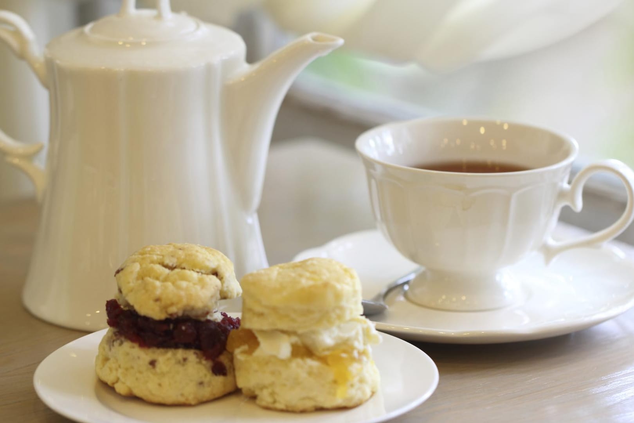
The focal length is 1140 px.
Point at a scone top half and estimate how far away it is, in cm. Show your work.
Position in the image: (175, 280)
Edges: (117, 282), (235, 278)
Apparent size = √((235 - 117)² + (282 - 278)²) = 118 px
Actual size ≈ 4.9 cm
Distance = focal length × actual size / apparent size = 1140 × 4.9 / 118 = 47.3 cm
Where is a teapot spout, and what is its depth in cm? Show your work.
Position in the image: (262, 109)
Edges: (236, 191), (308, 33)
Apparent size = √((308 - 236)² + (191 - 33)²) = 174 px
Actual size ≈ 8.8 cm
Distance = focal length × actual size / apparent size = 1140 × 8.8 / 174 = 57.7 cm
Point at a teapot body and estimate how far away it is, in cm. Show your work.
Position in the image: (132, 182)
Edges: (54, 321), (204, 64)
Apparent size = √((204 - 54)² + (321 - 64)²) = 298 px
Actual size ≈ 14.5 cm
Distance = focal length × actual size / apparent size = 1140 × 14.5 / 298 = 55.5 cm
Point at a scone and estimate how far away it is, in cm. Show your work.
Position in the image: (170, 326)
Edges: (156, 402), (185, 244)
Apparent size = √((185 - 156)² + (402 - 244)²) = 161 px
Actual size ≈ 6.6 cm
Distance = focal length × actual size / apparent size = 1140 × 6.6 / 161 = 46.7 cm
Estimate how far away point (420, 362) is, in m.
0.487
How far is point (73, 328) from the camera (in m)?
0.565
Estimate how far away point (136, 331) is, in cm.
46.8
